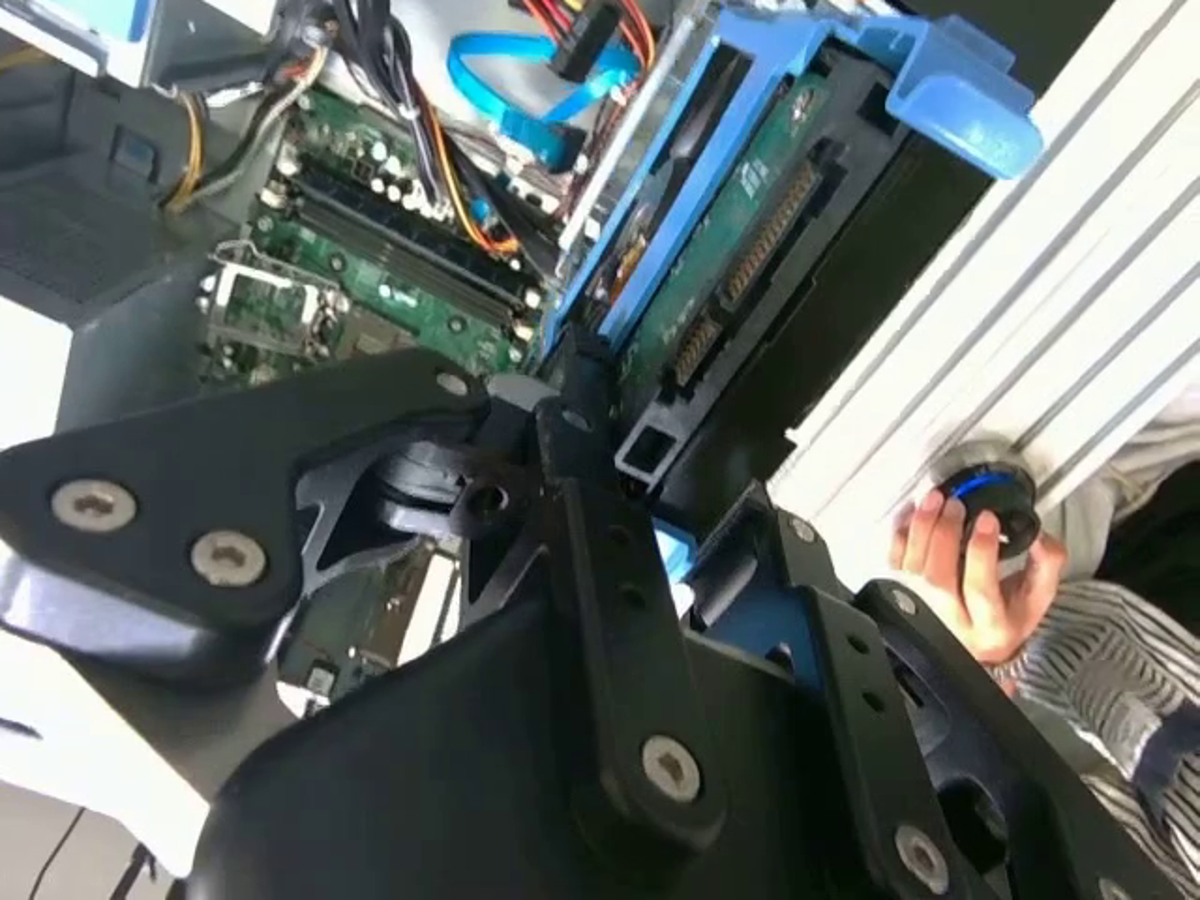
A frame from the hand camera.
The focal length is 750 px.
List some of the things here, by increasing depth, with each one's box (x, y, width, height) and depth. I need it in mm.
blue flat cable: [446, 32, 193, 139]; 287 mm
black cable bundle: [334, 0, 108, 202]; 292 mm
green computer motherboard: [202, 90, 334, 296]; 418 mm

